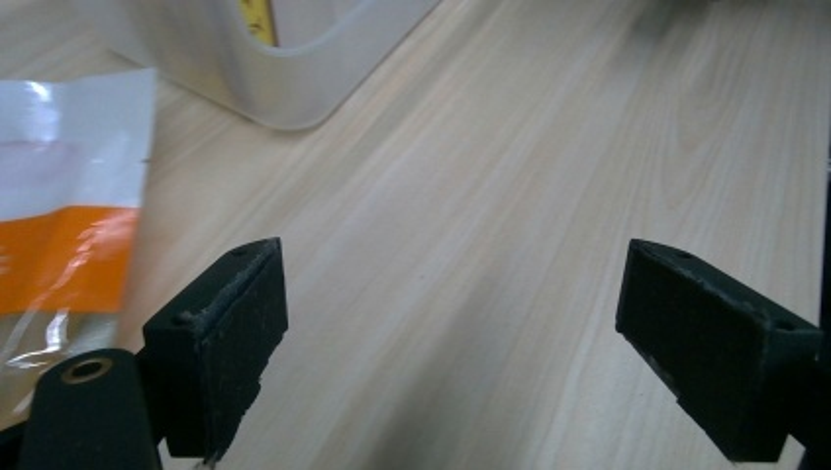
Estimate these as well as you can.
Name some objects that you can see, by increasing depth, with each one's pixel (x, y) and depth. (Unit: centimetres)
1. orange and white plastic packet: [73, 155]; 15.4 cm
2. clear plastic container: [204, 46]; 16.2 cm

